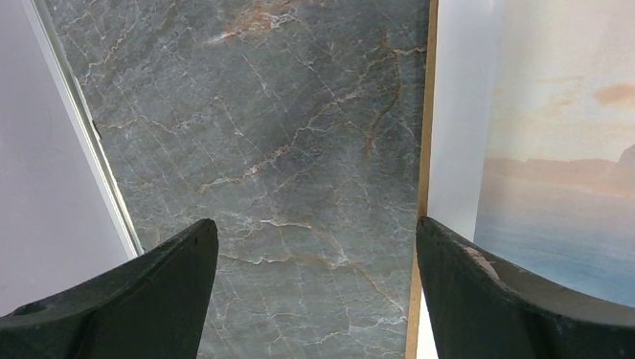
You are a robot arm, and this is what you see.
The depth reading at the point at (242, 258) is 20.2 cm.
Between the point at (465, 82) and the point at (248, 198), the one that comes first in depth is the point at (465, 82).
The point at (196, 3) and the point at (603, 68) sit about 13.3 cm from each other.
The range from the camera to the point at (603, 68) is 10.9 cm.
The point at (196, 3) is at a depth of 15.2 cm.
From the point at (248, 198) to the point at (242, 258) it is 3.6 cm.
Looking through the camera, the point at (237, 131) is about 17.0 cm away.
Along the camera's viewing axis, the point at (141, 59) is 17.5 cm out.
